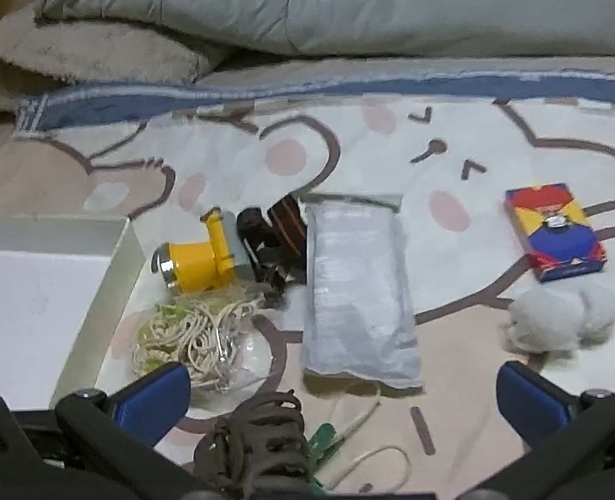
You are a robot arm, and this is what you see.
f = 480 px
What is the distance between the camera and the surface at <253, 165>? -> Approximately 48.2cm.
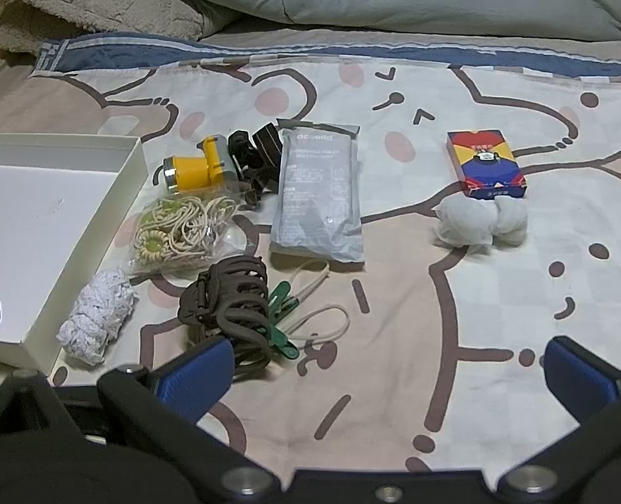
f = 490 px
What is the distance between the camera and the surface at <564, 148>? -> Approximately 46.8cm.
